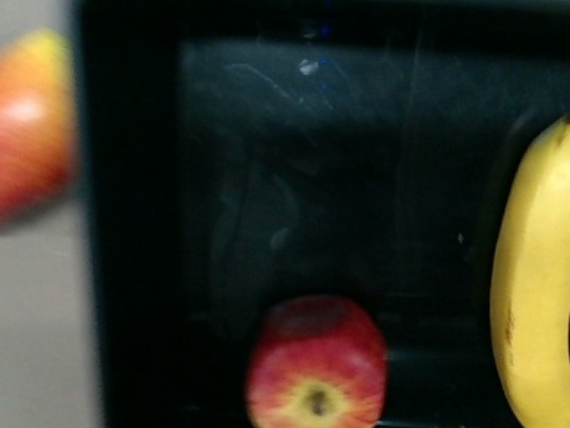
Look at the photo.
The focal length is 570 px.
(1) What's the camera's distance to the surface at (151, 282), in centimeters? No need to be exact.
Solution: 26 cm
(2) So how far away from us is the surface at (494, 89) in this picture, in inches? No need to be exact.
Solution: 11 in
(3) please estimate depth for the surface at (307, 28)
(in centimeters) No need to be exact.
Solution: 26 cm
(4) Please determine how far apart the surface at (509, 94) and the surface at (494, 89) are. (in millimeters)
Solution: 8 mm
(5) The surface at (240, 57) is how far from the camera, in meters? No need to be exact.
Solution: 0.27 m
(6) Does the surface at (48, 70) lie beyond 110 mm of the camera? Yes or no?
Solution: yes
